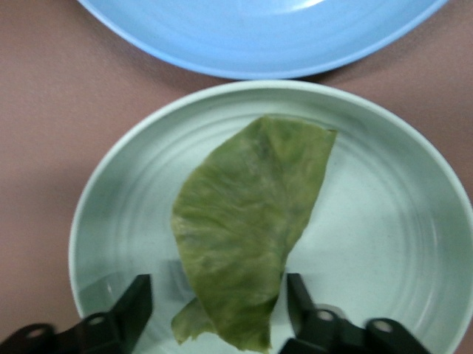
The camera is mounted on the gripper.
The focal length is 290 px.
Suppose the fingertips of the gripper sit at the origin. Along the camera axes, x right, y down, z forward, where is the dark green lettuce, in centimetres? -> (1.3, -4.5, -3.0)
